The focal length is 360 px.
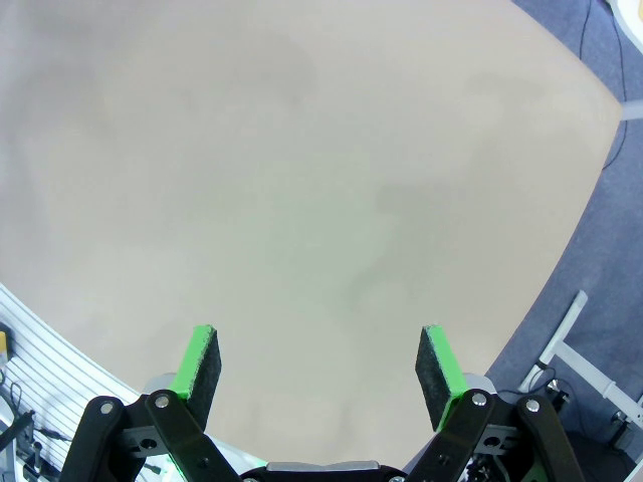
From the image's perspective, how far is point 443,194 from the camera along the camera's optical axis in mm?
342

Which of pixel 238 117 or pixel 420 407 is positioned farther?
pixel 420 407

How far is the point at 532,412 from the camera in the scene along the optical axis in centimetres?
8.1

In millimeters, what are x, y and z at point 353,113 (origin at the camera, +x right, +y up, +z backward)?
(28, 129, -328)

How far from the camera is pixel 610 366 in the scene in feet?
4.529

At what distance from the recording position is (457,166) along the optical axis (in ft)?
1.107

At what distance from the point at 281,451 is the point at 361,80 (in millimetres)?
427

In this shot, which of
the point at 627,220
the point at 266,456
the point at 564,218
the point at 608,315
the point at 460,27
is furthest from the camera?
the point at 608,315

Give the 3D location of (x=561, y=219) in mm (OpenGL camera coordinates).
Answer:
(271, 34, -348)

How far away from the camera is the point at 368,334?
14.45 inches

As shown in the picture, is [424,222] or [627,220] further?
[627,220]

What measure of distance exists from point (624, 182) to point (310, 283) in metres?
1.662

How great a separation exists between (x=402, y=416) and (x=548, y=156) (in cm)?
34.1

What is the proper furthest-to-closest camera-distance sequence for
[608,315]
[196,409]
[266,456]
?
[608,315] > [266,456] > [196,409]

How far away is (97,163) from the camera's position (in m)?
0.334

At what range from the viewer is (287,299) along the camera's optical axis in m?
0.359

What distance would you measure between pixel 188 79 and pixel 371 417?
1.376ft

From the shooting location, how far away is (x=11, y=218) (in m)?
0.344

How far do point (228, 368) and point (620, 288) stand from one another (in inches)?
70.61

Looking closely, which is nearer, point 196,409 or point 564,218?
point 196,409

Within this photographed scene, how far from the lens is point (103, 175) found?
1.102 ft

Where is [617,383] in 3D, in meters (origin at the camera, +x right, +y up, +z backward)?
(1.610, -0.733, -1.400)

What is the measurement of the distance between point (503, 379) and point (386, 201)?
1.421 metres
